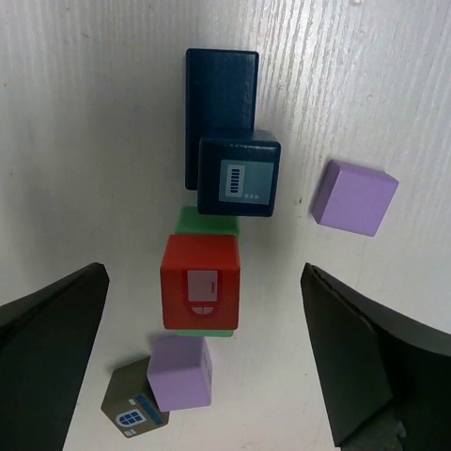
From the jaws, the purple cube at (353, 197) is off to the right as seen in the photo.
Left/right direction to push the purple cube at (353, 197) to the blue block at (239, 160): left.
